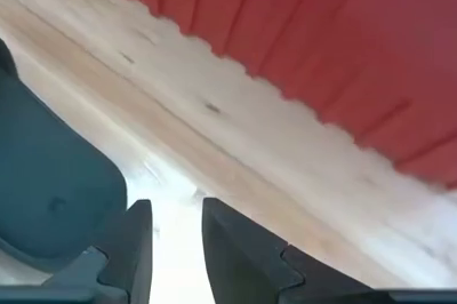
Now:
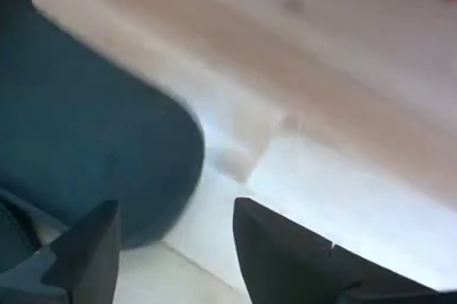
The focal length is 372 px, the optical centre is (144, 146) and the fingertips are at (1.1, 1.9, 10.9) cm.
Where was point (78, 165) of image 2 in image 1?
[25, 200]
